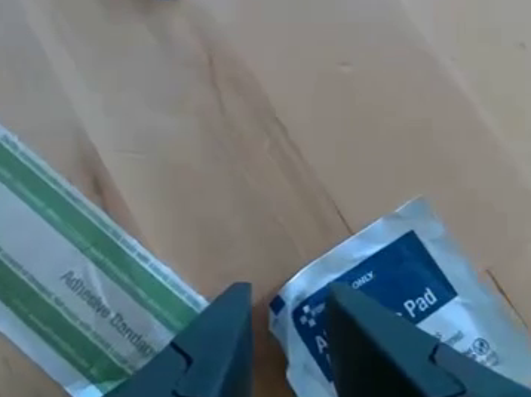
The TCP, moving up or down in the tool frame to center on the white pad packet @ x=432, y=264, needs to go 0.4cm up.
Distance from the claw tips to the green-striped strip @ x=18, y=239 is estimated at 6.7cm.
For the fingers to line up with the white pad packet @ x=432, y=264, the hand should shift 3.4cm right.
Depth-wise, along the approach, the white pad packet @ x=432, y=264 lies in front of the fingers by 1.1cm.
